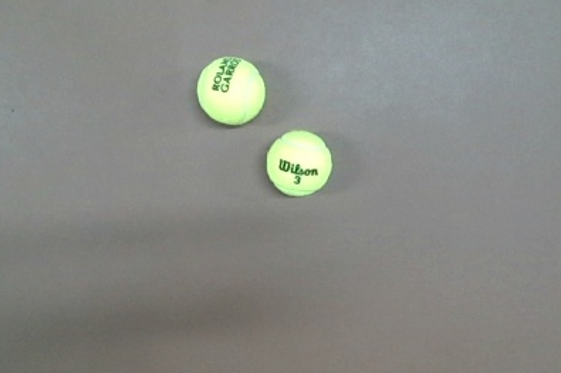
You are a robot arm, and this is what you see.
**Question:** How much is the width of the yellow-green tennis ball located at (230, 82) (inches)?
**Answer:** Looks like 2.6 inches.

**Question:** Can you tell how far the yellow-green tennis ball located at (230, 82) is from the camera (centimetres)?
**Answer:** I'd say 52.8 centimetres.

